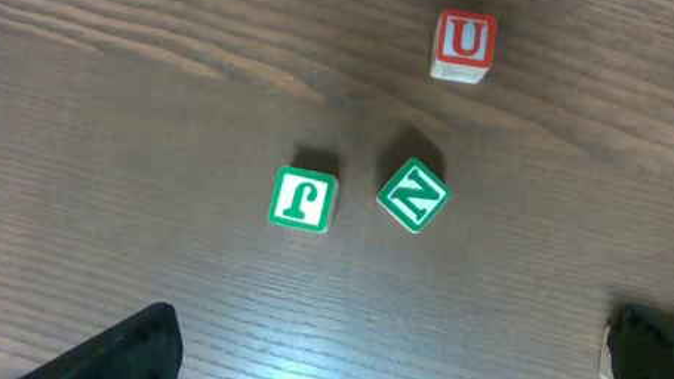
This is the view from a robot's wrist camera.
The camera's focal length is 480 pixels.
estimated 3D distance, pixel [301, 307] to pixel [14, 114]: 20.1 centimetres
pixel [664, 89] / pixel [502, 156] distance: 11.0 centimetres
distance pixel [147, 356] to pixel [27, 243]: 24.4 centimetres
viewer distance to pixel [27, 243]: 29.3 centimetres
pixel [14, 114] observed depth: 29.8 centimetres
